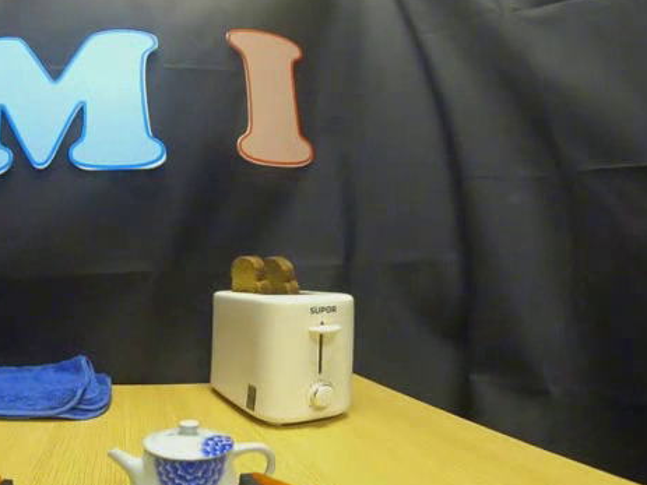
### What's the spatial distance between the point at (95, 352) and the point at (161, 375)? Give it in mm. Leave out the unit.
111

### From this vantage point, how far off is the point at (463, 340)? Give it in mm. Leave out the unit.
765

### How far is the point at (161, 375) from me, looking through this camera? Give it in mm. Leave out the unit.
623

